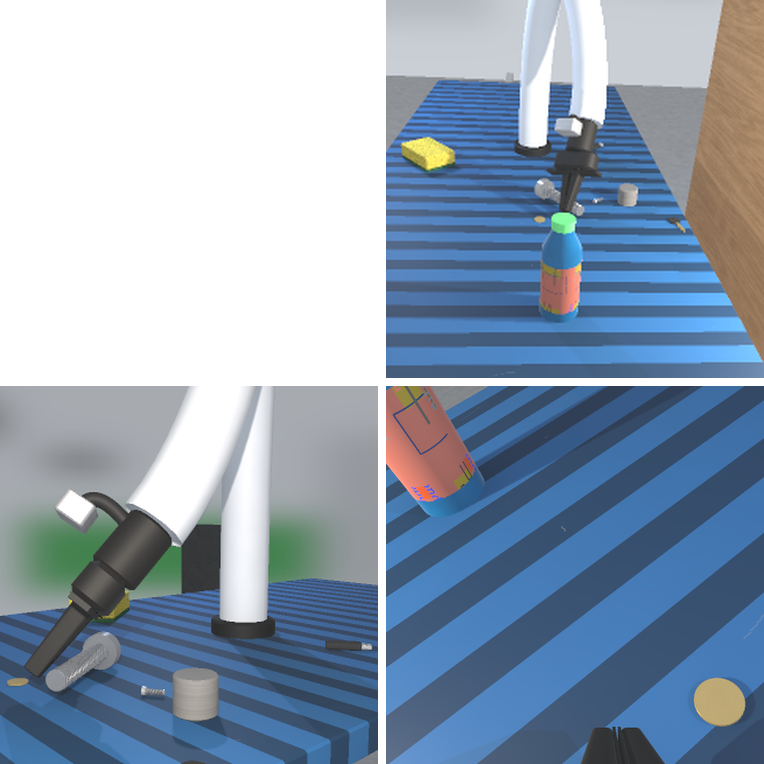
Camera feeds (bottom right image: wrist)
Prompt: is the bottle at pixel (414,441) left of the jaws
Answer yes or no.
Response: Yes.

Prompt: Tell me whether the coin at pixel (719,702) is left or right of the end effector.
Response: Right.

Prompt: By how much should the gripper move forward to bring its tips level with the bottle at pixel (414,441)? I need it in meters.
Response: 0.111m.

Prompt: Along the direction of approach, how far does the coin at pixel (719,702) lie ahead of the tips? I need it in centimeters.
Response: 2.0cm.

